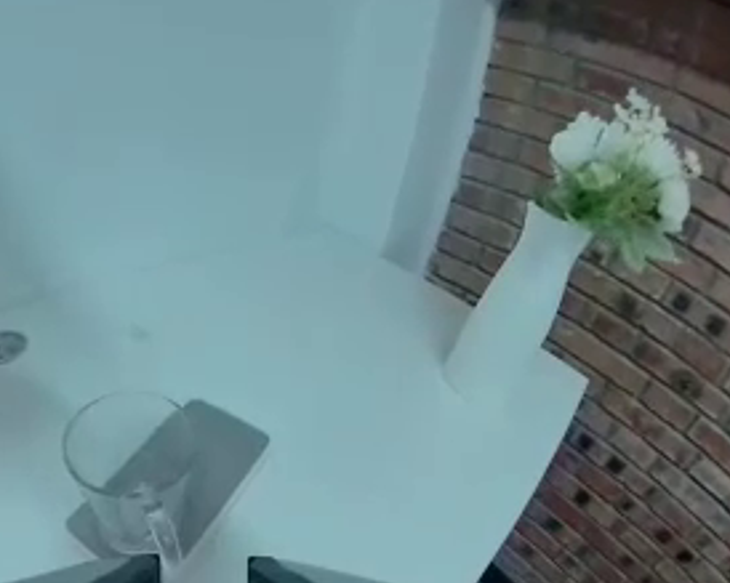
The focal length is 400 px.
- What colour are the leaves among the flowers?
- The leaves are green.
- What's the depth of the white vase at (520, 320) in this frame? Tell me briefly.
- Roughly 451 mm.
- Estimate the true distance between the white vase at (520, 320) and the surface at (361, 203). Tell me briefly.
- Best guess: 443 mm.
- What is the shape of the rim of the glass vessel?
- Round
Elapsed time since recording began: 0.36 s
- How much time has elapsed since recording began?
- The elapsed time since recording began is 0.36 s.
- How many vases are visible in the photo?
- There is one vase visible.
- How much extra depth does the surface at (171, 153) have over the surface at (209, 568)? Tell me briefly.
- Looks like 307 mm.
- Give the depth of the surface at (361, 203) relative to the camera. Tell me briefly.
- Depth: 809 mm.
